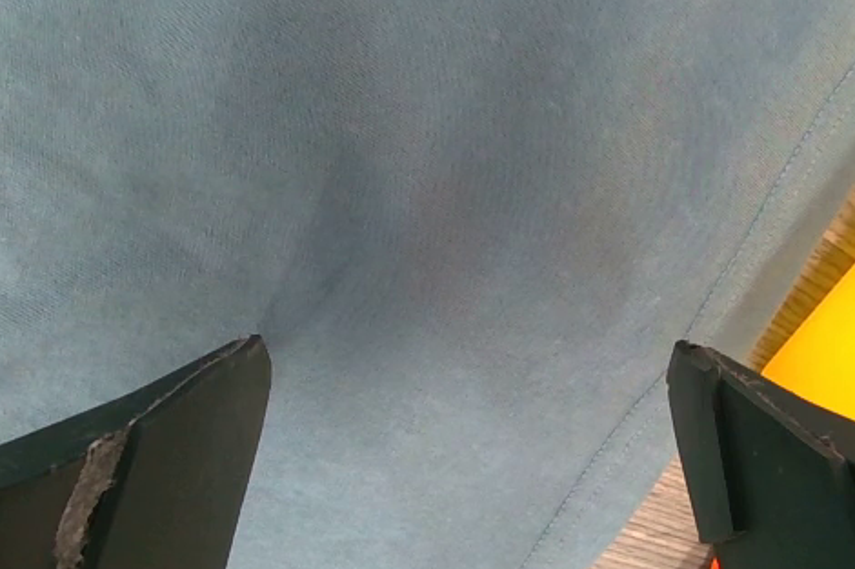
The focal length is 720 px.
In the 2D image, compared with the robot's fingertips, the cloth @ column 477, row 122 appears higher.
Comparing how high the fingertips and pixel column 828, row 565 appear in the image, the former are higher.
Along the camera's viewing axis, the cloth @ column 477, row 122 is 15.0 centimeters out.
